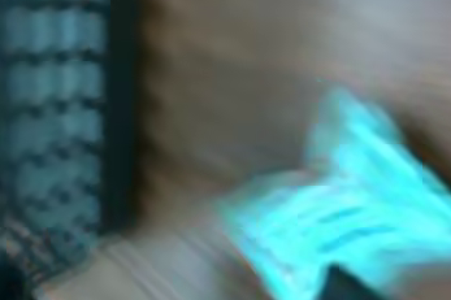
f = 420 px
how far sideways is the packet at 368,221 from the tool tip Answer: Just about 9.1 cm right.
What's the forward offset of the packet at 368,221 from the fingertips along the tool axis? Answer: About 8.6 cm.
